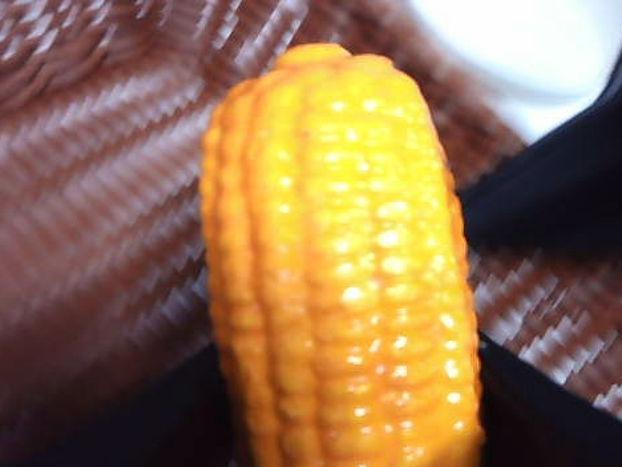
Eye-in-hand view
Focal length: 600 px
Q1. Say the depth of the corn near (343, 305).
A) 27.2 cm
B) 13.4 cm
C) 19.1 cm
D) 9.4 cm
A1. D) 9.4 cm

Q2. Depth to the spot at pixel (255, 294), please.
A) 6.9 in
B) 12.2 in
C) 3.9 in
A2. C) 3.9 in

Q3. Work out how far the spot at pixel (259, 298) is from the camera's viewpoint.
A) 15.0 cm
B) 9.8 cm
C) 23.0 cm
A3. B) 9.8 cm

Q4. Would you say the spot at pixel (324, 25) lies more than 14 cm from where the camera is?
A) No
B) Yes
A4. B) Yes

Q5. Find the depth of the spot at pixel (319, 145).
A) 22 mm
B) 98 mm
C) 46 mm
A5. B) 98 mm

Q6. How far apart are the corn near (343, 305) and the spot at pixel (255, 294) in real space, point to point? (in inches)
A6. 0.6 in.

